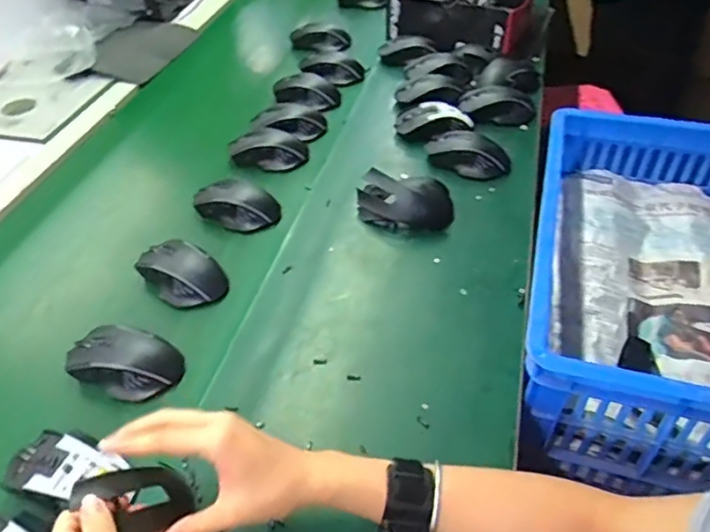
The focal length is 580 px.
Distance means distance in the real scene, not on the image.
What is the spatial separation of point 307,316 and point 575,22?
1.247m

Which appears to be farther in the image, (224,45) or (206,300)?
(224,45)

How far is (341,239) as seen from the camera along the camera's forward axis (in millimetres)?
731

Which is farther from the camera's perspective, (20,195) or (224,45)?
(224,45)

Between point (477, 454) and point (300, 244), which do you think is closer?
point (477, 454)

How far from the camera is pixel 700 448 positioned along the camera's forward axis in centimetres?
55.6

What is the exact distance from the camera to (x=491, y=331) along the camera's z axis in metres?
0.618

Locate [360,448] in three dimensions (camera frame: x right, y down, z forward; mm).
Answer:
(5, 166, 530)

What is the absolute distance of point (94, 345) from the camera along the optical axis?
1.929 feet

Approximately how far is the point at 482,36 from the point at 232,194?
58.7 centimetres

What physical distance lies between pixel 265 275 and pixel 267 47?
46.78 inches

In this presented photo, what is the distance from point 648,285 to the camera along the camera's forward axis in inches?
28.96

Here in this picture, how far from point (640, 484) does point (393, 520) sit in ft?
1.080

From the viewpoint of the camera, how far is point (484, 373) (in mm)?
583

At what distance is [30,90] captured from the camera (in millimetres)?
1029

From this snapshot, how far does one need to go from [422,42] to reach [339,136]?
26.6 cm

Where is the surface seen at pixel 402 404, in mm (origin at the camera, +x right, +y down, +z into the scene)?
(45, 132, 556)

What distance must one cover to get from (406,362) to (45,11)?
0.989 meters

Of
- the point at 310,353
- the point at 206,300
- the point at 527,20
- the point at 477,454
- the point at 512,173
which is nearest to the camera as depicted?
the point at 477,454

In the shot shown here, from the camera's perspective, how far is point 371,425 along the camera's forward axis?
1.782 feet

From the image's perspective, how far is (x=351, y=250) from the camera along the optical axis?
717 millimetres

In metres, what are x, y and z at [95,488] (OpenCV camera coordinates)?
(-0.177, 0.152, 0.398)

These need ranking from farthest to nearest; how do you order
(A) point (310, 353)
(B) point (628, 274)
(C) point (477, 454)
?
(B) point (628, 274) > (A) point (310, 353) > (C) point (477, 454)
